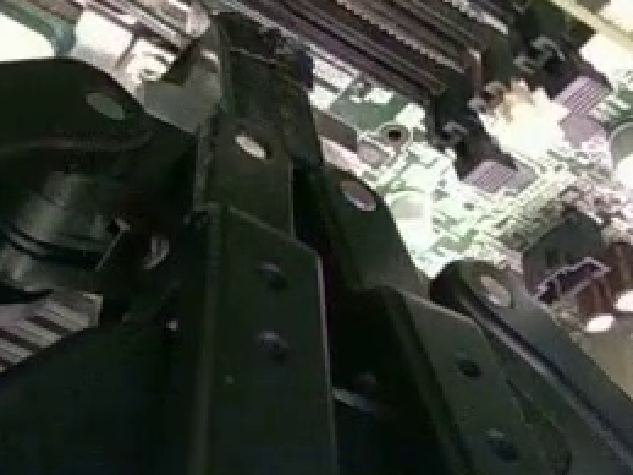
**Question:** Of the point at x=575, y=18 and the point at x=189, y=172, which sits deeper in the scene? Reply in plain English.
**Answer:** Of the point at x=575, y=18 and the point at x=189, y=172, the one farther from the camera is the point at x=575, y=18.

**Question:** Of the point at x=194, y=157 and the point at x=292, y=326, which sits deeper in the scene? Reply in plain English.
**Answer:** Of the point at x=194, y=157 and the point at x=292, y=326, the one farther from the camera is the point at x=194, y=157.

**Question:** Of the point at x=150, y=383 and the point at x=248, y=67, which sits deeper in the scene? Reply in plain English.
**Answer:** Of the point at x=150, y=383 and the point at x=248, y=67, the one farther from the camera is the point at x=248, y=67.

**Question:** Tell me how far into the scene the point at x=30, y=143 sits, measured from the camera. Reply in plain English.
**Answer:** The camera sees the point at x=30, y=143 at a depth of 0.094 metres.

